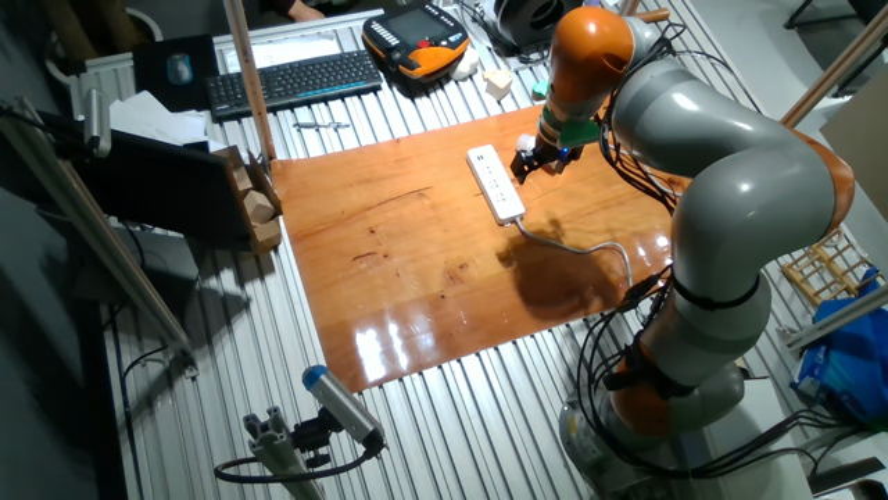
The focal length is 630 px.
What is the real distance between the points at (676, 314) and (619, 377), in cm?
15.5
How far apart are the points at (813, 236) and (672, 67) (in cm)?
29.8
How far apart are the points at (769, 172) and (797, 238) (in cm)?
8.0
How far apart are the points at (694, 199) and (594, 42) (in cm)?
33.7
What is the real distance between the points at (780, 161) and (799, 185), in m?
0.036
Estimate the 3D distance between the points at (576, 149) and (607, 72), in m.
0.304
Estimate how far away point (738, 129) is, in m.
0.792
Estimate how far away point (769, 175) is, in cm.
70.1
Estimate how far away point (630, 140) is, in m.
0.872
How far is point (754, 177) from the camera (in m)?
0.702
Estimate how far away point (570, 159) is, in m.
1.301
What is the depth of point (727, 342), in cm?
83.6
